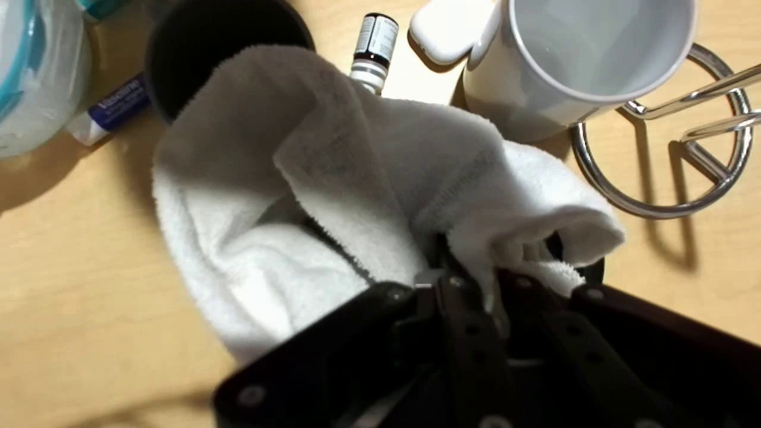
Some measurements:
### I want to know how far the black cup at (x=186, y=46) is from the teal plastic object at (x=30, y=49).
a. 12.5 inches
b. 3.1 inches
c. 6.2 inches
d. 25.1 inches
b

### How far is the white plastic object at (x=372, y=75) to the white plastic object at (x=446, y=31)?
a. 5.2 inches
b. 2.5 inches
b

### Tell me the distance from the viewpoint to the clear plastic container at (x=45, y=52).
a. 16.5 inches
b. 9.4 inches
b

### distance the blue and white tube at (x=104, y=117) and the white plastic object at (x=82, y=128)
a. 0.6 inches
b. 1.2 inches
a

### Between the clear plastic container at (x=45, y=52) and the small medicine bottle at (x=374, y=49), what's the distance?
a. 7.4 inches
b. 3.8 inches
a

